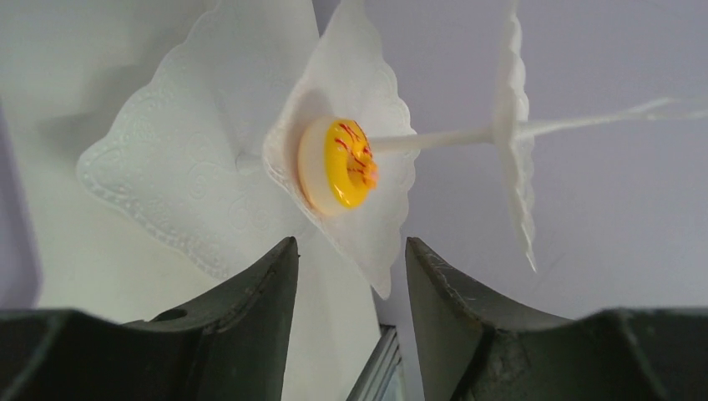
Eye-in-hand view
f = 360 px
What is the remaining forward travel for the fingers to reach the doughnut located at (344, 163) in centimetres? Tell me briefly. Something like 8.3 cm.
Check whether the end effector's approach axis comes within 2 cm of the doughnut located at (344, 163). no
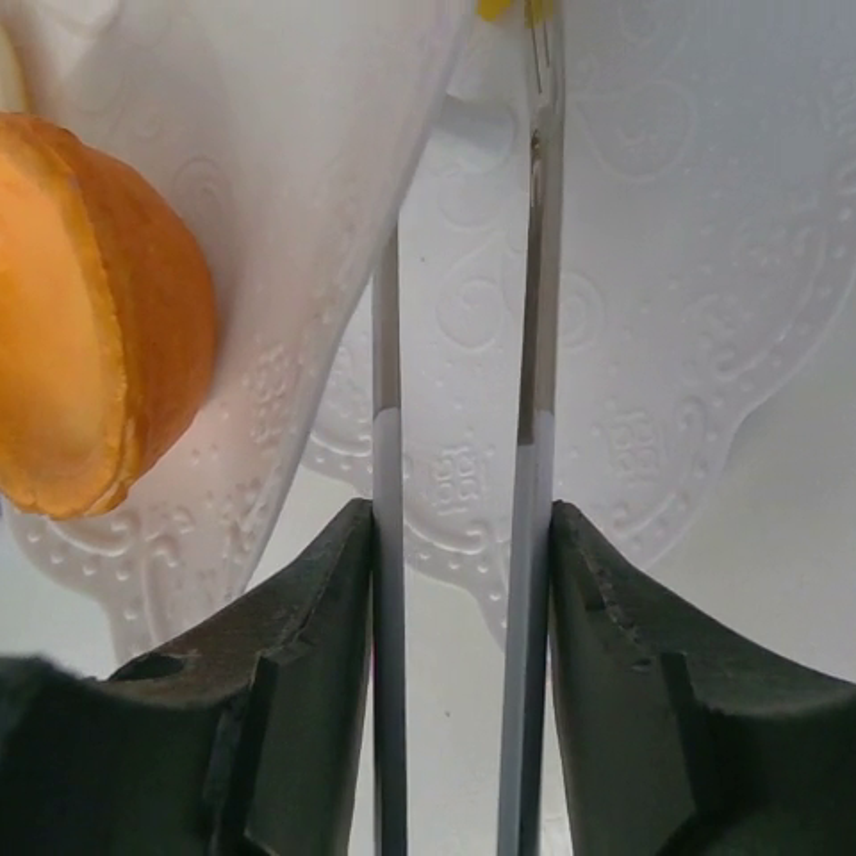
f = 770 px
Check whether the end effector's approach axis comes within 5 cm of the orange tart located at (68, 312). no
